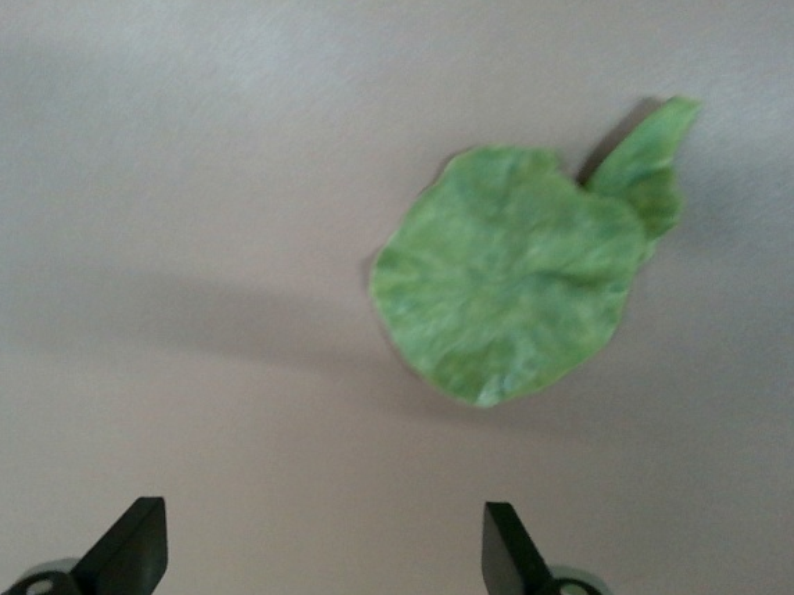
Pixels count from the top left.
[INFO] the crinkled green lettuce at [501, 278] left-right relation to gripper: Right.
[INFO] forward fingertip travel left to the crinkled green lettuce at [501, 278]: 7.8 centimeters.
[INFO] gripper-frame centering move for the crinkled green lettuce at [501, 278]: 7.2 centimeters to the right, then 7.6 centimeters up.
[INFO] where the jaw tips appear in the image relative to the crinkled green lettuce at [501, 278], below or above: Below.
